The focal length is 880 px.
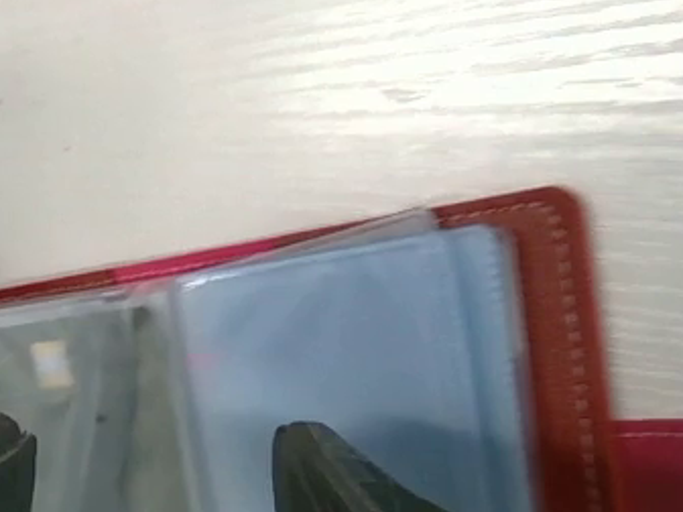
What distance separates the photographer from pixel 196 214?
194 mm

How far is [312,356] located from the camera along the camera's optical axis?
0.579 ft

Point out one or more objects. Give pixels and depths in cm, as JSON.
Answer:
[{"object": "chip", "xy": [92, 460], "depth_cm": 19.7}]

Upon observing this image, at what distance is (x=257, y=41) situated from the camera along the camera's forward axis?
18.6 centimetres

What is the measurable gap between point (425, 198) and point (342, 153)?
0.019 metres

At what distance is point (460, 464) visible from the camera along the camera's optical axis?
164mm

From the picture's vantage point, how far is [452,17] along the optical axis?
169mm

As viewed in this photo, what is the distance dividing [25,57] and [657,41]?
0.141m

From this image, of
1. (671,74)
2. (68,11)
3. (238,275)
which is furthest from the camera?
(68,11)

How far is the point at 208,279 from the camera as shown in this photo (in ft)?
0.616

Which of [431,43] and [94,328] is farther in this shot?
[94,328]

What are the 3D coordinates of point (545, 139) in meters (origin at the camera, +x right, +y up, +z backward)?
(0.034, 0.020, -0.164)

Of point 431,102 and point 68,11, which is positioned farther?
point 68,11

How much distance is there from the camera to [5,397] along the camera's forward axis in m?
0.204

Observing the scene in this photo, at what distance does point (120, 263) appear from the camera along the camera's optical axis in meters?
0.204

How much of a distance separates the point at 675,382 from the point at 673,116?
0.043 meters

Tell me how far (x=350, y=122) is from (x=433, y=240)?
30 millimetres

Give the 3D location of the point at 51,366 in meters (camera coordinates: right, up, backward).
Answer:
(-0.069, -0.026, -0.199)
